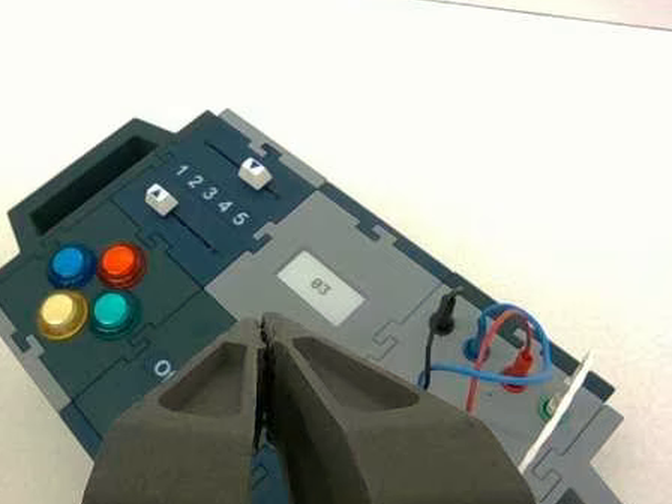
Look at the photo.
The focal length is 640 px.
Point to a red button, then give the depth in cm.

<122, 263>, 38 cm

How far back from the lens is the point at <390, 306> (cm)? No need to be exact. Reply in plain English.

The distance between the lens and the point at <390, 306> is 37 cm.

Estimate depth: the point at <552, 111>. (Unit: cm) No need to be exact. Reply in plain English.

The depth at the point at <552, 111> is 55 cm.

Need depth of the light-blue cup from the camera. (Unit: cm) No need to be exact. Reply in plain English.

I don't see the light-blue cup anywhere in the frame.

